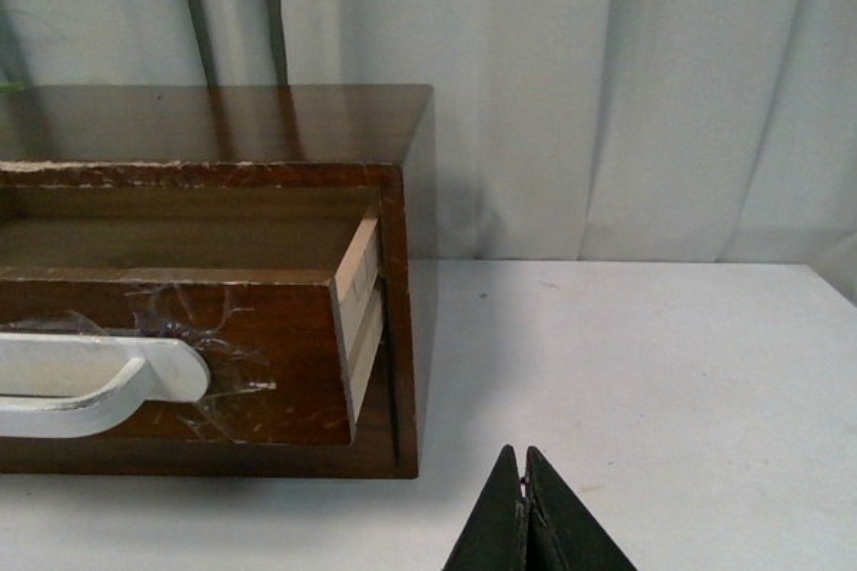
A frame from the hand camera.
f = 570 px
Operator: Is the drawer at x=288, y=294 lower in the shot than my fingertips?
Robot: No.
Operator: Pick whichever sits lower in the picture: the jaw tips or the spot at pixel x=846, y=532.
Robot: The spot at pixel x=846, y=532 is lower in the picture.
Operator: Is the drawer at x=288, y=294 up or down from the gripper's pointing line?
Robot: It's down.
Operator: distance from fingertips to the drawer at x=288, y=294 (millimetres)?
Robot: Around 127 millimeters, I'd say.
